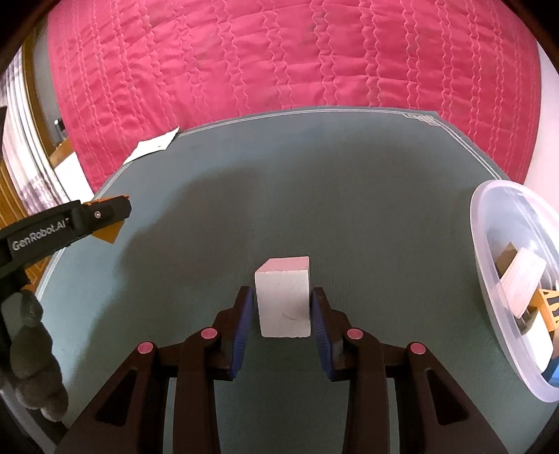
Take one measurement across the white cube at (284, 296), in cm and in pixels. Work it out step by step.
Physical size: about 2.7 cm
Edge pixels: (256, 297), (309, 296)
Size in pixels = sqrt((309 - 256)^2 + (297 - 296)^2) = 53 px
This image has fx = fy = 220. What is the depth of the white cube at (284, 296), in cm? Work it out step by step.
Distance = focal length * physical size / size in pixels = 220 * 2.7 / 53 = 11.2 cm
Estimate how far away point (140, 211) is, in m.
0.244
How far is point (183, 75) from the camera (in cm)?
36.9
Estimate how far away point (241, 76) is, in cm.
37.5
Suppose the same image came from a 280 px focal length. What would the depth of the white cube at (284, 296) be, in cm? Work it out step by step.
Distance = focal length * physical size / size in pixels = 280 * 2.7 / 53 = 14.3 cm
